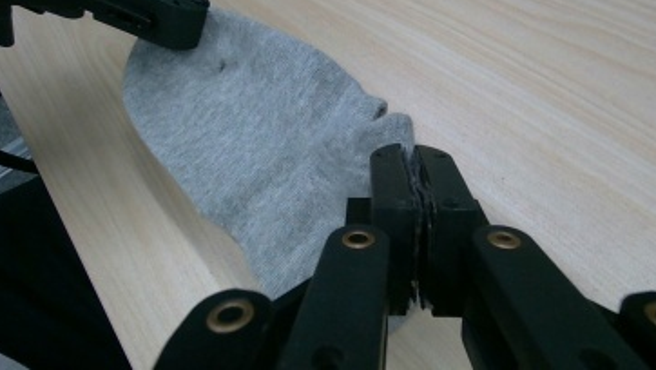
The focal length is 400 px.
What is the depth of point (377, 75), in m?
0.216
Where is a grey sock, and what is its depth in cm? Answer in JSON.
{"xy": [225, 89], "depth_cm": 17.9}
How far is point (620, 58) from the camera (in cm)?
19.7
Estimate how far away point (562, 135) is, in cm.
18.0
